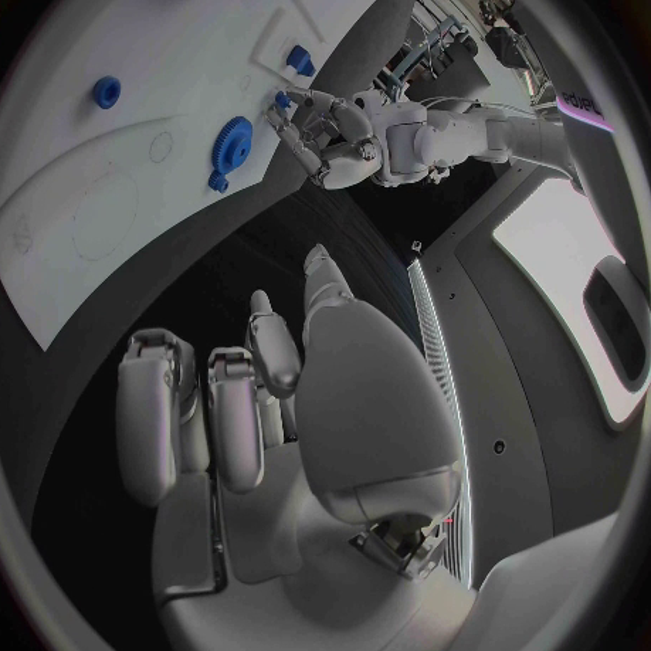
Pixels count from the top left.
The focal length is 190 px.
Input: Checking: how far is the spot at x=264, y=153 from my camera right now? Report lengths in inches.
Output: 10.5 in
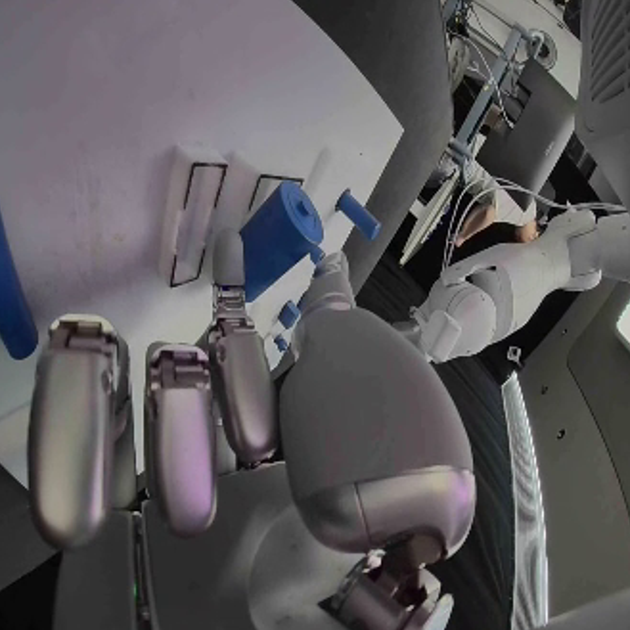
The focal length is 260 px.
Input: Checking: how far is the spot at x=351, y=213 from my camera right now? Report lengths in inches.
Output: 8.7 in
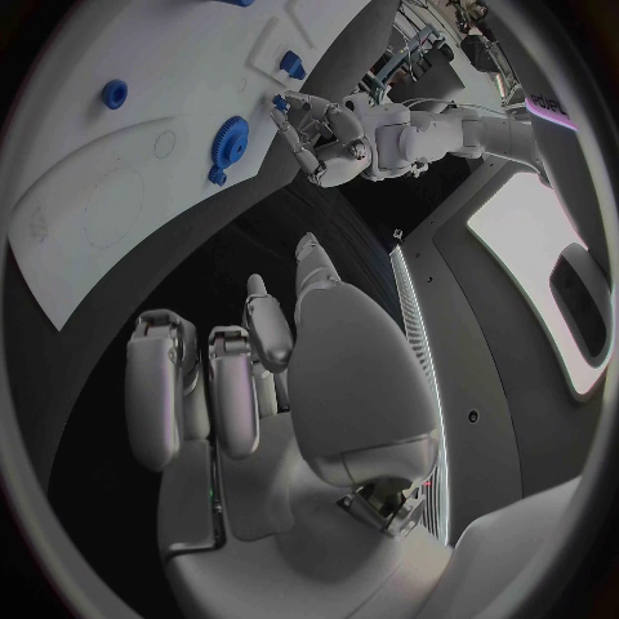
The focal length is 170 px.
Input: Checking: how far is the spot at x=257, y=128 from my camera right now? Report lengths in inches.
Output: 8.2 in
